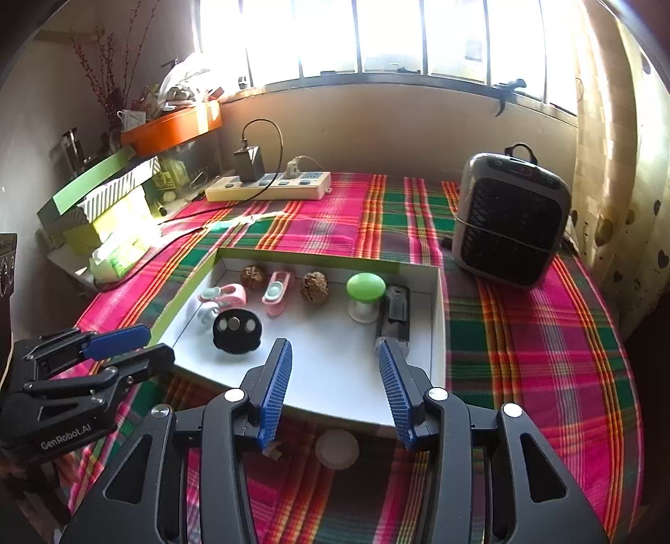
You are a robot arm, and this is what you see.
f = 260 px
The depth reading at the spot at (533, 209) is 17.2 centimeters.
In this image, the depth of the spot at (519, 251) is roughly 20.1 centimeters.
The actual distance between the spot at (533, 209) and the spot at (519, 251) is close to 4.6 centimeters.
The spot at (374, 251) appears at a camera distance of 30.3 centimeters.
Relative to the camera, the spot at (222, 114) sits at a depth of 53.0 centimeters.
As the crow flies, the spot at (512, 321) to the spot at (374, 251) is 17.7 centimeters.
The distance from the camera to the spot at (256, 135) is 55.6 centimeters.
